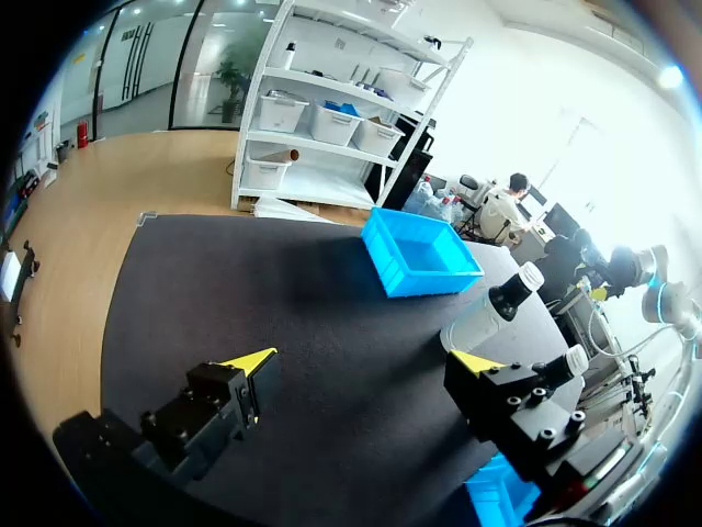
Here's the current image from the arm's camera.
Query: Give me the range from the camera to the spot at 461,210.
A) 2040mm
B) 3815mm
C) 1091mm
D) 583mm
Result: A)
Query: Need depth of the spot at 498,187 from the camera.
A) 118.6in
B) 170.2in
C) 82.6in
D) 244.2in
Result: C)
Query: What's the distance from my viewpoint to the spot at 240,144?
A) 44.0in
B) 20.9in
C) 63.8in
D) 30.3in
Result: A)
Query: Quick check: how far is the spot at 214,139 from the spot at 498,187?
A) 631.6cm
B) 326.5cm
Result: B)
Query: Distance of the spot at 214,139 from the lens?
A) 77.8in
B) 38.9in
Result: A)
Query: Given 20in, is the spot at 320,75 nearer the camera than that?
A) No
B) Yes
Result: A)
